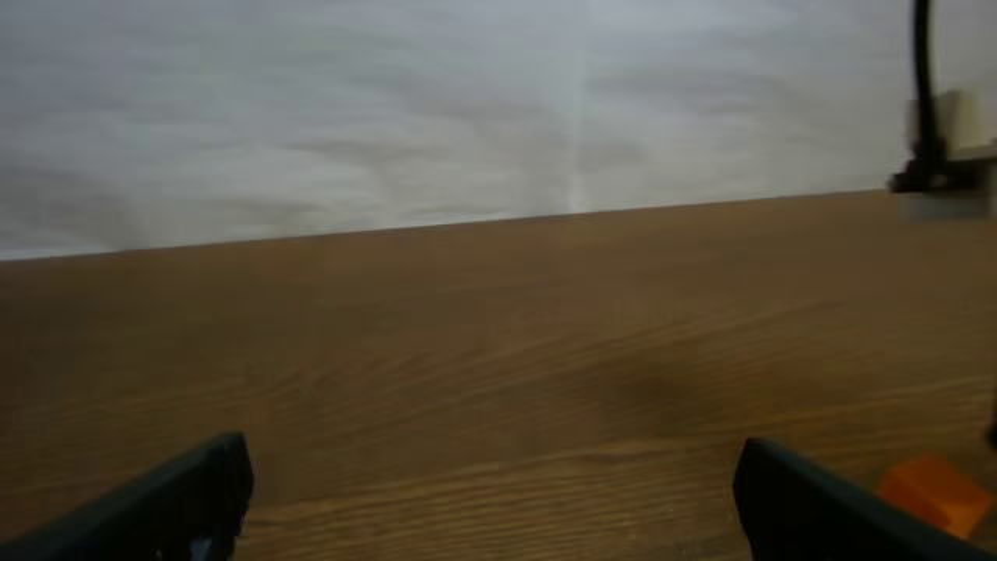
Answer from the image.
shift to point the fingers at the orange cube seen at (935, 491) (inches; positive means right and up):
8, -4
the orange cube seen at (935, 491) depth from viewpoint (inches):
9
